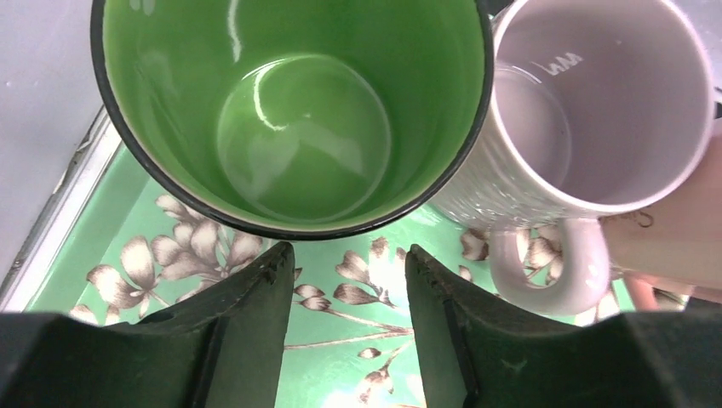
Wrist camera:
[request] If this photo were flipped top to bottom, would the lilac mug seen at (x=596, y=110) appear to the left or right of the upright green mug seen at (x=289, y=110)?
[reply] right
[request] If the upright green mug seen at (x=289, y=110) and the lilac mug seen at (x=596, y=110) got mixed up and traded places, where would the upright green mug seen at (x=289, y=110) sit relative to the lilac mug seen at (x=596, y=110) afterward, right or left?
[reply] right
